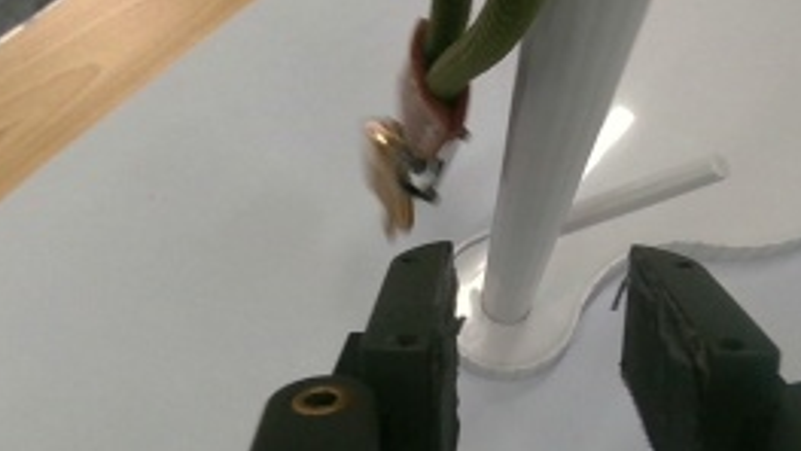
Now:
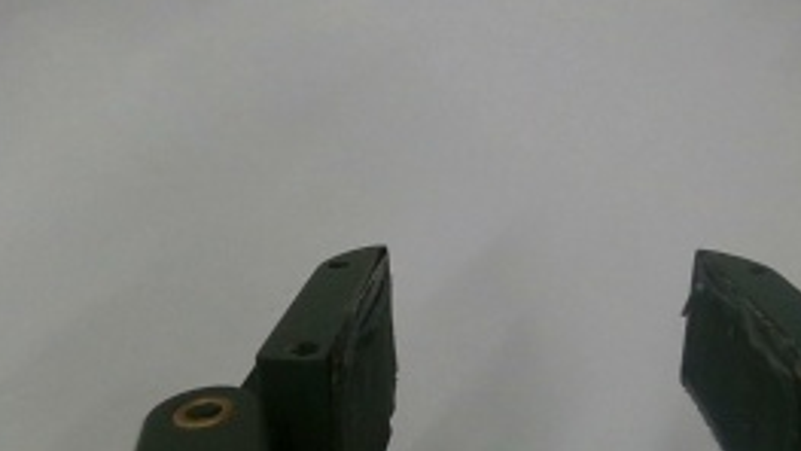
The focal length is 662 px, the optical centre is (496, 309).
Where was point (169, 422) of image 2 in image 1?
on the gripper
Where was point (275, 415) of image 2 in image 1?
on the gripper
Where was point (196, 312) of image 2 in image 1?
out of view
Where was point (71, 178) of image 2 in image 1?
out of view
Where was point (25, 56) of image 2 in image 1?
out of view
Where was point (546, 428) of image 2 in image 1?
out of view
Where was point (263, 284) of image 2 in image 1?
out of view
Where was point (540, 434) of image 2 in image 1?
out of view
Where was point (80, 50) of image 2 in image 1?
out of view
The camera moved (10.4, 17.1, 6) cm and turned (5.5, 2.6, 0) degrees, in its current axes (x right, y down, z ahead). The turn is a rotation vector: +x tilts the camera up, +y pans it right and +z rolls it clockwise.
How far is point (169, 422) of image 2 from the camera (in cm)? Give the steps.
In image 1: it moves with the camera, so can't triangulate
Depth ≈ 7.3 cm
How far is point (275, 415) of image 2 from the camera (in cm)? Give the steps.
In image 1: it moves with the camera, so can't triangulate
Depth ≈ 7.8 cm
